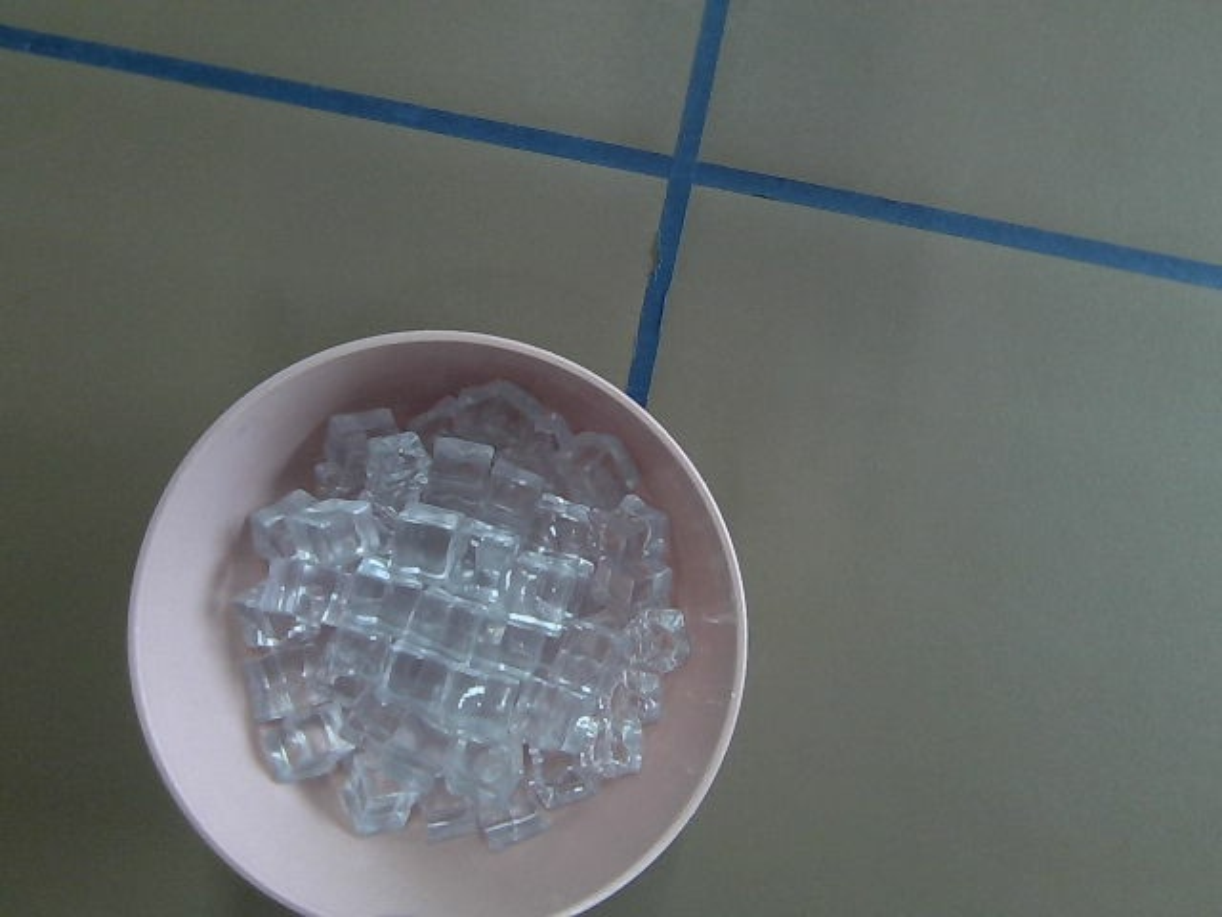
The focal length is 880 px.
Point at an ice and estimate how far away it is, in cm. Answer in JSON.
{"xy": [302, 746], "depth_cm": 33.5}
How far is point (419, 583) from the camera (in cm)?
32.4
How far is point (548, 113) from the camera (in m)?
0.38
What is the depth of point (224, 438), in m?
0.29
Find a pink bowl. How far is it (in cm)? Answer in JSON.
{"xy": [281, 835], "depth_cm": 31.3}
